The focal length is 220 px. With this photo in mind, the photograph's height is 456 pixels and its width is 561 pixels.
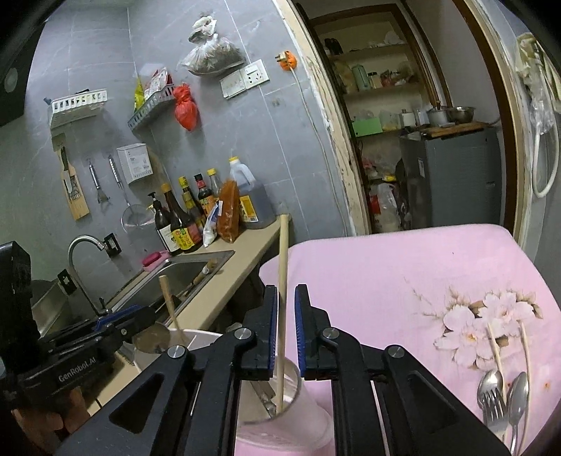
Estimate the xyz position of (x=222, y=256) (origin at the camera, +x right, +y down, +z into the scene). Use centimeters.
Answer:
(-17.0, 5.8, 60.4)

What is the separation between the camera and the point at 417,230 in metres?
0.366

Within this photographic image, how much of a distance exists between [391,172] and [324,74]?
1357 millimetres

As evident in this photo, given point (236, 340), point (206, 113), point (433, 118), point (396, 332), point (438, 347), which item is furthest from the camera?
point (433, 118)

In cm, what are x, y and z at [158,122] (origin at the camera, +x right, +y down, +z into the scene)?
(-56.0, -51.6, 75.7)

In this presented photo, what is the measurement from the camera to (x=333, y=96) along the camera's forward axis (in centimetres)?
56.3

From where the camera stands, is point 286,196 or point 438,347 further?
point 286,196

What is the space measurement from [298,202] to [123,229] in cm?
68.1

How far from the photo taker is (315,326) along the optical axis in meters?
0.084

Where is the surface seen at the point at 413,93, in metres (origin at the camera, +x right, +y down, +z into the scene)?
(1.144, -1.246, 1.295)

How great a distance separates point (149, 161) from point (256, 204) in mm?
519

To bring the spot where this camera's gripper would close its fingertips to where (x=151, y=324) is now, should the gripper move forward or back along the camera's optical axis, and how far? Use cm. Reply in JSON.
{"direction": "forward", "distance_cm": 2.9}

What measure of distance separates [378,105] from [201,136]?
156.9 cm

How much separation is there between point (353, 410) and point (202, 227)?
2.691ft

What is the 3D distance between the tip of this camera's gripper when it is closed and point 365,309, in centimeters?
21.0

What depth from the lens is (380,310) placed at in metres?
0.274

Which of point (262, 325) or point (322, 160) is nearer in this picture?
point (262, 325)

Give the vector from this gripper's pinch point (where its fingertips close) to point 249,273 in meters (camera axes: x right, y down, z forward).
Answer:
(-0.081, 0.052, 0.384)

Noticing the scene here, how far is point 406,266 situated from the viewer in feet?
1.058

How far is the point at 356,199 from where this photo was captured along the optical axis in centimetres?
67.2

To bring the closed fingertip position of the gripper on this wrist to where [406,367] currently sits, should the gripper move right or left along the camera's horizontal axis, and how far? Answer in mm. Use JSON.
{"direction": "right", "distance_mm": 41}

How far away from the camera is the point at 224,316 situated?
438 millimetres

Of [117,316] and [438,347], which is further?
[438,347]

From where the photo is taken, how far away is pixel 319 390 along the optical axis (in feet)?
0.658

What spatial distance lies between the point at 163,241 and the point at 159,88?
0.605 metres

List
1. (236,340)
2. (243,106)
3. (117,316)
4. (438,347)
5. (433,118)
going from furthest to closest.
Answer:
(433,118)
(243,106)
(438,347)
(117,316)
(236,340)

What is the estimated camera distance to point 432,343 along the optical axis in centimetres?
19.3
